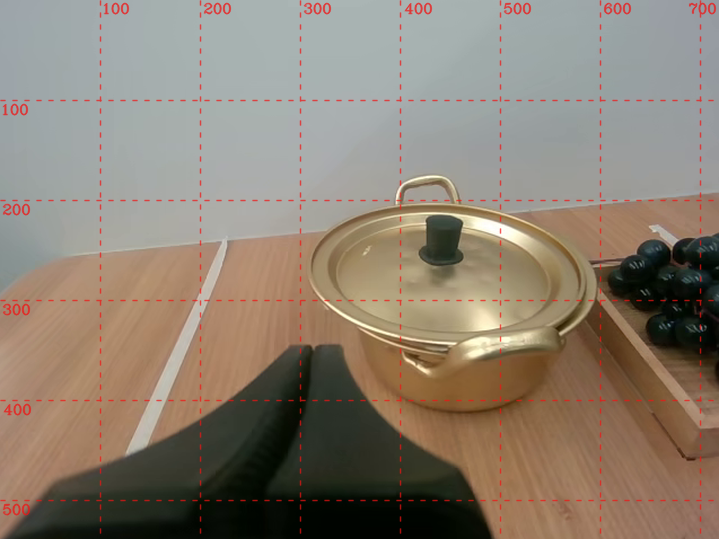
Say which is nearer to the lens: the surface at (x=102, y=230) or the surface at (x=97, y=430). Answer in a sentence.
In the comparison between the surface at (x=102, y=230) and the surface at (x=97, y=430), the closer to the camera is the surface at (x=97, y=430).
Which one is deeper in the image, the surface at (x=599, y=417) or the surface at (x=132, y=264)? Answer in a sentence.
Measured from the camera, the farther of the surface at (x=132, y=264) and the surface at (x=599, y=417) is the surface at (x=132, y=264).
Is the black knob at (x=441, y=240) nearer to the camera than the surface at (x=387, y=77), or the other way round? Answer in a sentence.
Of the surface at (x=387, y=77) and the black knob at (x=441, y=240), nearest the camera position is the black knob at (x=441, y=240).
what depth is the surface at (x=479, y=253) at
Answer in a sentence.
The z-distance from the camera to the surface at (x=479, y=253) is 289 millimeters.
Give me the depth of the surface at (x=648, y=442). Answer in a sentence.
Measured from the camera, the surface at (x=648, y=442) is 242 millimeters away.
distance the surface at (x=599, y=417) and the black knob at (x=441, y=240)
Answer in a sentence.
From the surface at (x=599, y=417) to the black knob at (x=441, y=240) it is 143 millimeters.
